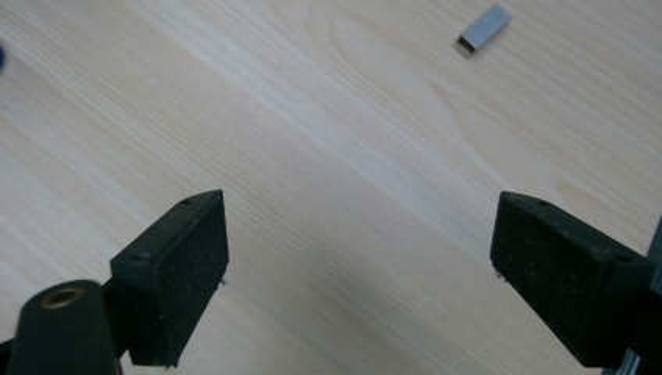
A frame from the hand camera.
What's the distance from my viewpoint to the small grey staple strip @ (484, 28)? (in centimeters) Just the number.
20
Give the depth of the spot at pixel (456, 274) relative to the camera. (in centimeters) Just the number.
16
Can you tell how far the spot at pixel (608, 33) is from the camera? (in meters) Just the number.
0.22
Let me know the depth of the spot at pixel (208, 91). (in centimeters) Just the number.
18
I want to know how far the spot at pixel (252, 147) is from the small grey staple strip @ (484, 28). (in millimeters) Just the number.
151
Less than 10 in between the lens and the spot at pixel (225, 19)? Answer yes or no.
yes
